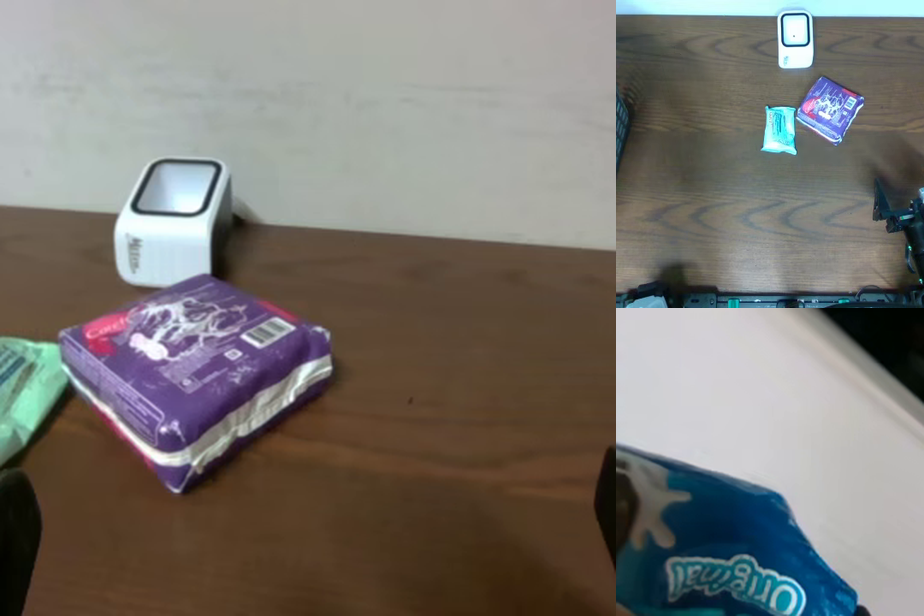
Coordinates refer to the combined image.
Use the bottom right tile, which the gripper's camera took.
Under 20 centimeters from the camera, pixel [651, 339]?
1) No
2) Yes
1
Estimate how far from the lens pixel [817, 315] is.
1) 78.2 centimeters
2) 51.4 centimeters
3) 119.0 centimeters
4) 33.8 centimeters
2
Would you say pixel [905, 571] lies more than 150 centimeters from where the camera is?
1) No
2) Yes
1
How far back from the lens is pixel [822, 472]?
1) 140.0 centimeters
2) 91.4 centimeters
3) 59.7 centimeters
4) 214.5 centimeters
3
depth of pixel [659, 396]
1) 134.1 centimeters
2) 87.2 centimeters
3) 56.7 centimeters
3
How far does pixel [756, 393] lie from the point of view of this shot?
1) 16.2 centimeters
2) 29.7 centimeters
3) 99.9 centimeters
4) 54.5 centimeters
4
